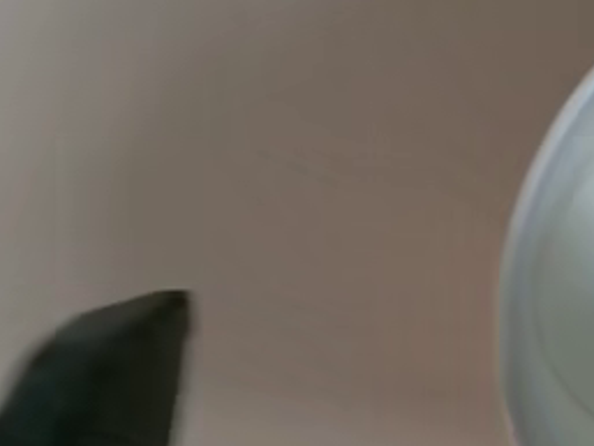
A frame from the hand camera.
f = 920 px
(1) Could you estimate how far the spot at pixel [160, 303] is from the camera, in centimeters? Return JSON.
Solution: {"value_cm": 9.4}
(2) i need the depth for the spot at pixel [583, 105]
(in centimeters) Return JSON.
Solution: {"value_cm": 10.3}
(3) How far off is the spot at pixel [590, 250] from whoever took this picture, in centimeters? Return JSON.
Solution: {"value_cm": 16.1}
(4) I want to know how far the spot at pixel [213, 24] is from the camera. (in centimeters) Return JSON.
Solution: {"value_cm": 17.9}
